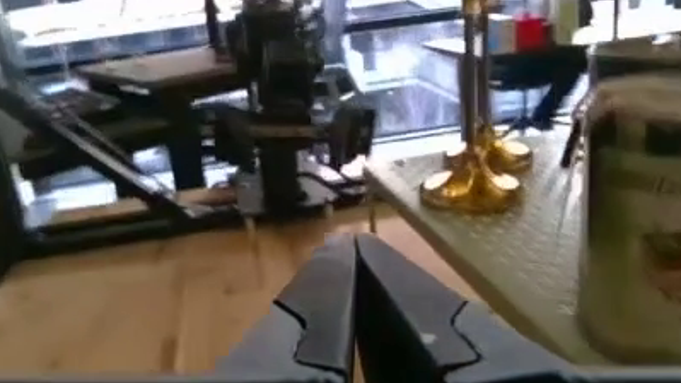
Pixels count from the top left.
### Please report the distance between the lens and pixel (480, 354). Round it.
about 6 centimeters

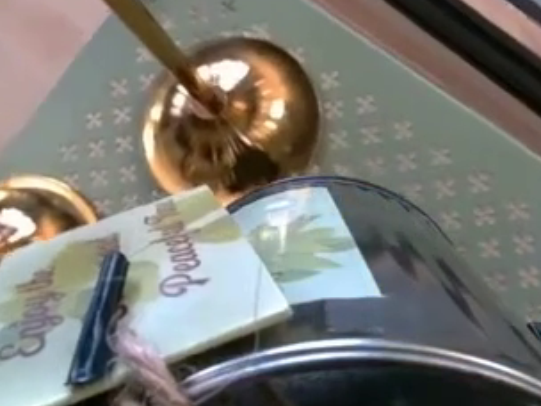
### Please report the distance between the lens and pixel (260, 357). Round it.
about 6 centimeters

